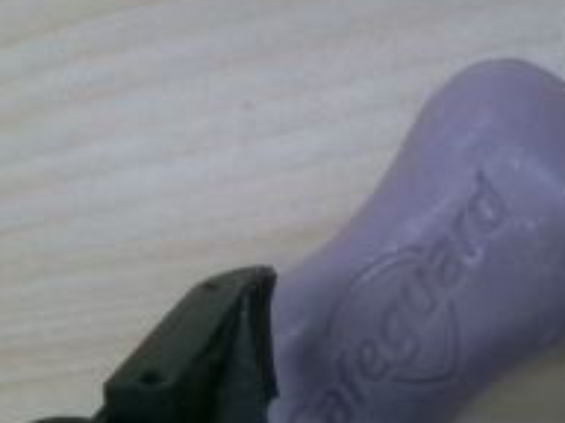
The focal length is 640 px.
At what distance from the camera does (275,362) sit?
0.11m

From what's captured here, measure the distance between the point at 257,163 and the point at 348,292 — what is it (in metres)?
0.06

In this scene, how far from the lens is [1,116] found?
0.17 meters

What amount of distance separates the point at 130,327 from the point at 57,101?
57mm

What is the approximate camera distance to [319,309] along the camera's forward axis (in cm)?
10.1

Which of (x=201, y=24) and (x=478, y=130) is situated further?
(x=201, y=24)

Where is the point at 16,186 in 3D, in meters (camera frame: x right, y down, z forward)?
(-0.064, -0.006, 0.175)

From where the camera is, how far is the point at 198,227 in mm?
155

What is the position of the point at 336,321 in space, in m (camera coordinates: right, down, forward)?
(0.009, 0.017, 0.098)

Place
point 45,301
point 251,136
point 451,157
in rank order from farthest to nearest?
point 45,301
point 251,136
point 451,157

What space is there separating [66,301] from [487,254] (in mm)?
111

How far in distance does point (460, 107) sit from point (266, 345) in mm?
46

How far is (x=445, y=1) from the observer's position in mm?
130

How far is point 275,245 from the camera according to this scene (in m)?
0.15

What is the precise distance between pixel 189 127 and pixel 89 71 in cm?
2.9

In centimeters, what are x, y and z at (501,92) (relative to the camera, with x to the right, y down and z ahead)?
(3.2, -1.7, 9.0)

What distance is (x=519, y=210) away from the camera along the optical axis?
0.315 ft

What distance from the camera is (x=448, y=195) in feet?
0.31

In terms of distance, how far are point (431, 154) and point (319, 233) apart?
0.05 m

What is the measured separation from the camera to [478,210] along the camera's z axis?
9.6cm

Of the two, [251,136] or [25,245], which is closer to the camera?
[251,136]

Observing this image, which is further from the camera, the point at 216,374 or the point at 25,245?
the point at 25,245

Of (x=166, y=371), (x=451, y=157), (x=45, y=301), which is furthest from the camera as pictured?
(x=45, y=301)
